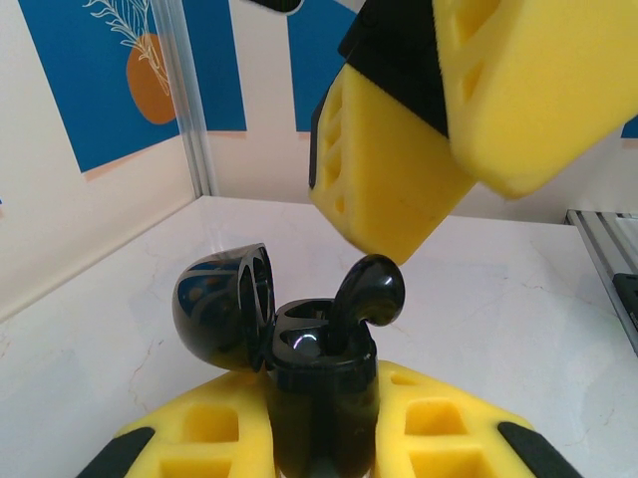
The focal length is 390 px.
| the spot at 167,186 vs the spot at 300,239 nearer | the spot at 300,239 |
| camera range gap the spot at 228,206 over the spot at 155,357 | 36.3 cm |
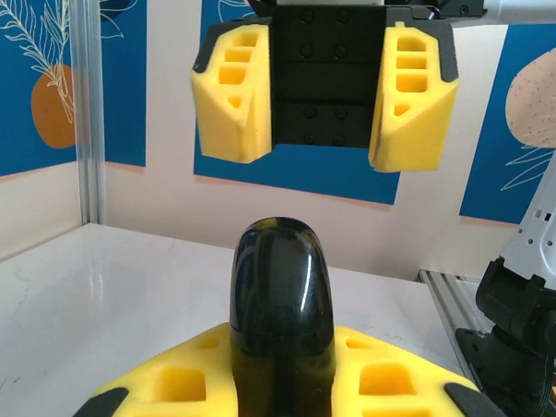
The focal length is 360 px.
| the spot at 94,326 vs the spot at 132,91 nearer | the spot at 94,326 |
